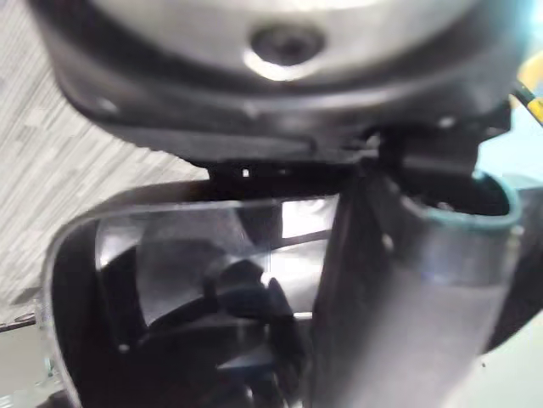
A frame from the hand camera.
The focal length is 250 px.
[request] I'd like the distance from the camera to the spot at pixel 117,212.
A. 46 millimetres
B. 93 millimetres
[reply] B.
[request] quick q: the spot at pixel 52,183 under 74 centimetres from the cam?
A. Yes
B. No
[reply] B.
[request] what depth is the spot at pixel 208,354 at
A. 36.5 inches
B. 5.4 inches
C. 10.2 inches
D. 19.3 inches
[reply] B.
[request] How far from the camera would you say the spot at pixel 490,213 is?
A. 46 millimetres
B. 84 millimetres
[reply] A.
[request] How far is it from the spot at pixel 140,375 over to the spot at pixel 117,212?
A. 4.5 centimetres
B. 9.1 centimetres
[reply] B.
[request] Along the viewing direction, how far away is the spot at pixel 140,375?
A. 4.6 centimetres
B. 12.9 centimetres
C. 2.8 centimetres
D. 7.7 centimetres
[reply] B.
